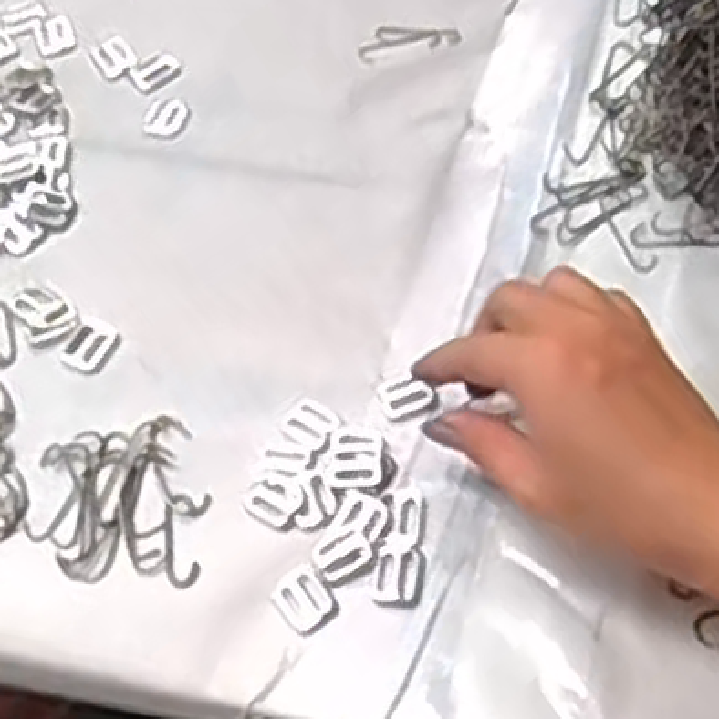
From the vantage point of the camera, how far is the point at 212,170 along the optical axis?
0.584 meters

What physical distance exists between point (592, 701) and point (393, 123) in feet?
0.915

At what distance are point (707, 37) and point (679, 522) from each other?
0.759ft

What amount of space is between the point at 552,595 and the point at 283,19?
323 millimetres

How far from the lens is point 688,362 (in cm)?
51.2

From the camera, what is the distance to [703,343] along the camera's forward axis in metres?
0.514

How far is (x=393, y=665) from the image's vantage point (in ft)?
1.514

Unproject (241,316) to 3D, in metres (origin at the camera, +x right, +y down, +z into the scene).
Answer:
(-0.049, -0.019, 0.543)

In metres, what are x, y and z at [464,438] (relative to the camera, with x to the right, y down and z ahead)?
(0.038, 0.028, 0.452)

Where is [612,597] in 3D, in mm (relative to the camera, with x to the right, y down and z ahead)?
(93, 87, 462)

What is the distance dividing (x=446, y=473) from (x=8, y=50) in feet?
1.058

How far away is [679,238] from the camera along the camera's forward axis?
1.770 ft

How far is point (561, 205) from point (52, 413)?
233mm

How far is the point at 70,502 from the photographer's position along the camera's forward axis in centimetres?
50.9

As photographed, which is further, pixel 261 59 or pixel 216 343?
pixel 261 59

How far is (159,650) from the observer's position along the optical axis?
47.4 centimetres

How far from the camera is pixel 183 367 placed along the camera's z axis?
534 mm

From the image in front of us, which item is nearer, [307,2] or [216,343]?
[216,343]

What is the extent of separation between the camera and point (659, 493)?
0.399 m

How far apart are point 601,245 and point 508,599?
0.165 m
